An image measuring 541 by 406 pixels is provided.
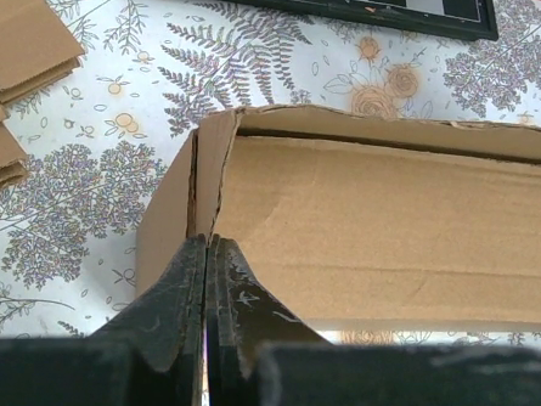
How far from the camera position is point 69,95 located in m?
0.340

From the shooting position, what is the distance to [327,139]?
0.648ft

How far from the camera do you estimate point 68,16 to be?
1.158ft

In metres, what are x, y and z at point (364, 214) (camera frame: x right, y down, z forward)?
(0.034, 0.004, 0.199)

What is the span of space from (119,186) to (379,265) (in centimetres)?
20.1

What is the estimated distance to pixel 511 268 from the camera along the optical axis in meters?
0.215

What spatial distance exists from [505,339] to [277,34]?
28.6cm

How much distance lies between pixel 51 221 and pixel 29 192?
0.023 m

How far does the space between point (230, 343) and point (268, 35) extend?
14.27 inches

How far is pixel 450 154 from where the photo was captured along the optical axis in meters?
0.216

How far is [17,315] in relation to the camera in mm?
299

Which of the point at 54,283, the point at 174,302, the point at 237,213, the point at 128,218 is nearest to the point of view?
the point at 174,302

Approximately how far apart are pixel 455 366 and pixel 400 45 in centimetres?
44.6

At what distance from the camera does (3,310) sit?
297 millimetres

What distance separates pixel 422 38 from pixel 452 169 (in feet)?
0.910

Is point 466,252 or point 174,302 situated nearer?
point 174,302

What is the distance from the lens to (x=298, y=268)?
18.6 cm

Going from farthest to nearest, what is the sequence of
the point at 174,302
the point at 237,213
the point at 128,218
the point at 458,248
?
1. the point at 128,218
2. the point at 458,248
3. the point at 237,213
4. the point at 174,302

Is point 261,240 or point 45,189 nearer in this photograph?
point 261,240

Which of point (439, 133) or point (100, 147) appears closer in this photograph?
point (439, 133)

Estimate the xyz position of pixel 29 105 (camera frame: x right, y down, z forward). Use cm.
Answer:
(-15.9, -6.5, 33.0)

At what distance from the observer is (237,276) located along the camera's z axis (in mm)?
107

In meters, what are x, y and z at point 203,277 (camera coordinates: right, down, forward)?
(-0.014, 0.015, 0.108)
